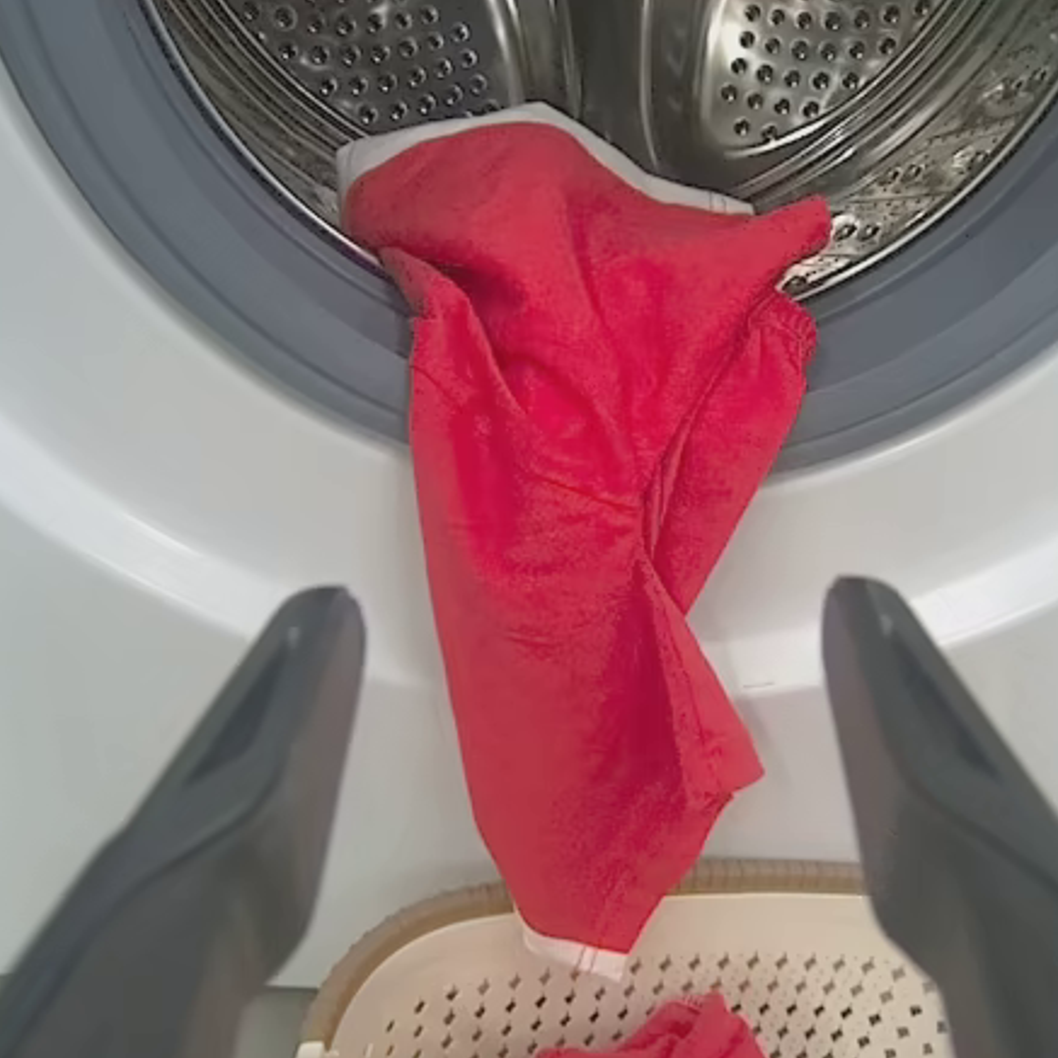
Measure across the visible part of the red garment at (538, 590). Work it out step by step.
Actual span: about 23.5 cm
Edges: (501, 874), (595, 159)
Span in pixels = sqrt((595 - 501)^2 + (874 - 159)^2) = 721 px
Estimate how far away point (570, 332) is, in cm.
33.4
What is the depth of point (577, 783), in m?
0.360
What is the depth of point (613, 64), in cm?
64.5
